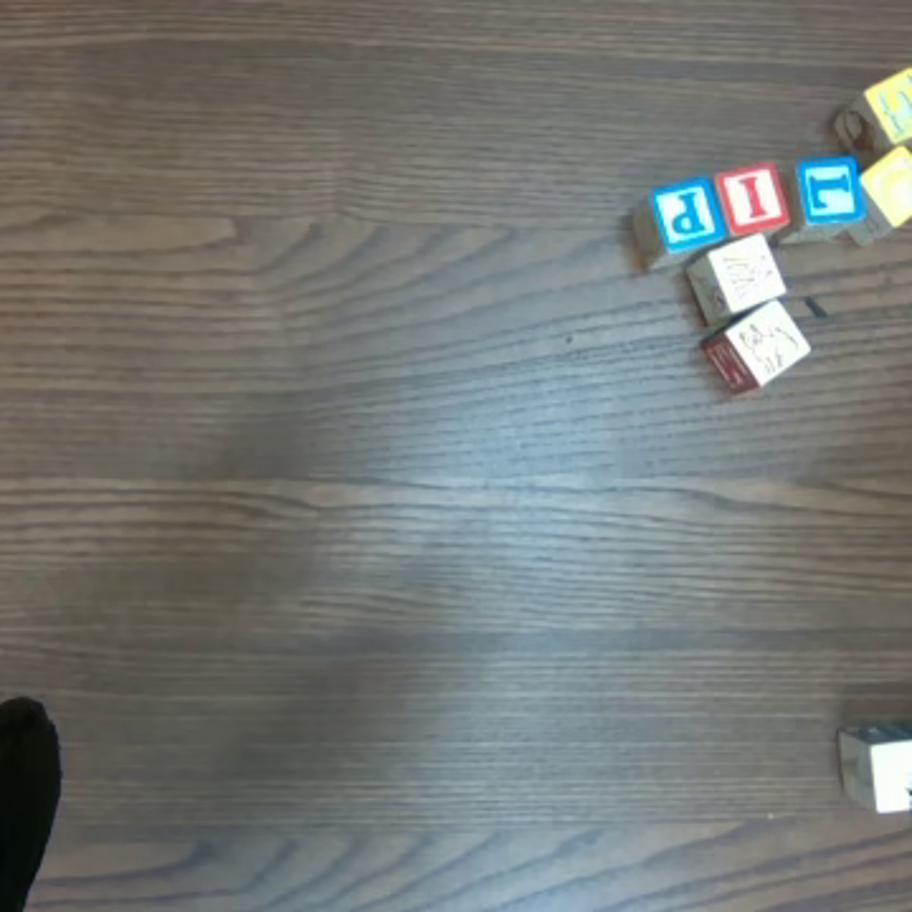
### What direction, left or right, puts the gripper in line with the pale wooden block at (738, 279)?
right

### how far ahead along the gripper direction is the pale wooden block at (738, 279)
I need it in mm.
305 mm

